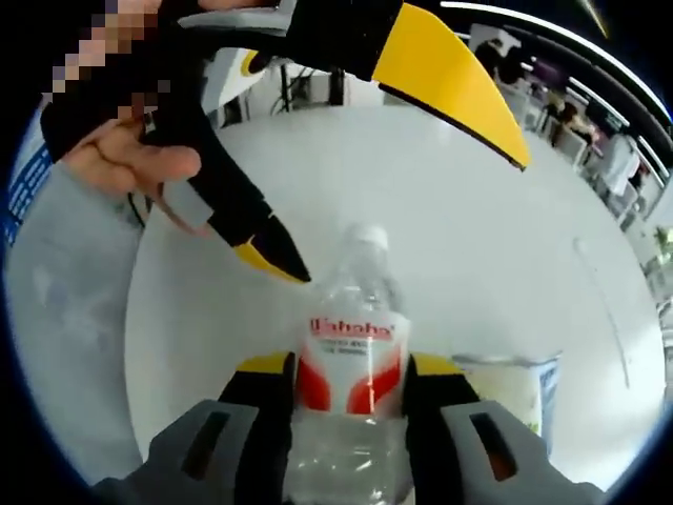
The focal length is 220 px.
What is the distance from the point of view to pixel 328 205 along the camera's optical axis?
0.212 m

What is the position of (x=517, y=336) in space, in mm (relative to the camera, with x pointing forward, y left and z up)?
(140, -147, -68)

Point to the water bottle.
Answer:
(352, 368)

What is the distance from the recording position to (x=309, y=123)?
0.336m

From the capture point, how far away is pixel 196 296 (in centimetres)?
15.0

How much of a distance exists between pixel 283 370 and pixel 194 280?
5.12 inches

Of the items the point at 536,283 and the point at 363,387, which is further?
the point at 536,283

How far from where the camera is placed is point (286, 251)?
123 millimetres

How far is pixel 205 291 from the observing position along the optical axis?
6.02 inches

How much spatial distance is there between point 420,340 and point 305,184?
0.188 m

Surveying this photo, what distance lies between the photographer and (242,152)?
10.90 inches

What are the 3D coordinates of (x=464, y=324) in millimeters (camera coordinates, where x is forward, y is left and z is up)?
(148, -90, -52)

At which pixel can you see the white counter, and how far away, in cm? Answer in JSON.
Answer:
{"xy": [473, 231], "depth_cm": 20.4}

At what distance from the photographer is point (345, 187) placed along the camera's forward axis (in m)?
0.229

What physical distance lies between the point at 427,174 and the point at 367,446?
28.6 cm

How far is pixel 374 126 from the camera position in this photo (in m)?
0.336

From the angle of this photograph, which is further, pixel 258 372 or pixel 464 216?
pixel 464 216

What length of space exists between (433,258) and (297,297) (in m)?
0.117

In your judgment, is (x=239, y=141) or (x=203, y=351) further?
(x=239, y=141)
